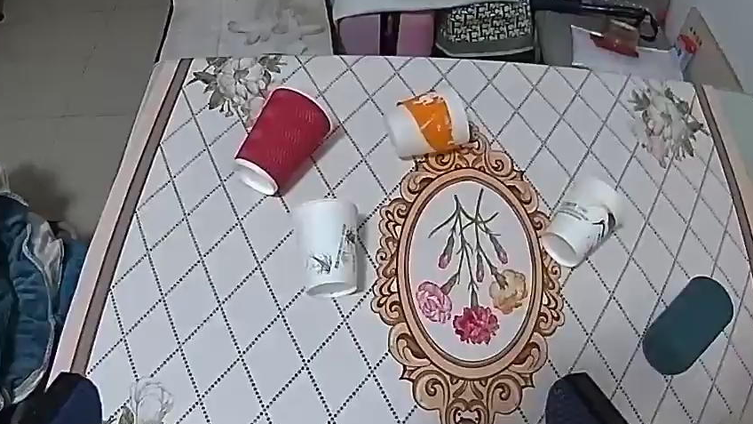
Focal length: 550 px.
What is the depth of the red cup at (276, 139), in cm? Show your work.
True span ~ 8.3 cm
Edge pixels: (251, 125), (311, 160)
Span in pixels = sqrt((311 - 251)**2 + (160 - 125)**2) = 69 px
Distance from the camera = focal length * true span / span in pixels = 550 * 8.3 / 69 = 66.2 cm
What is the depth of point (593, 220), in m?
0.545
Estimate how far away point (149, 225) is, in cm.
63.8
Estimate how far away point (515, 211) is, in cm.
62.4
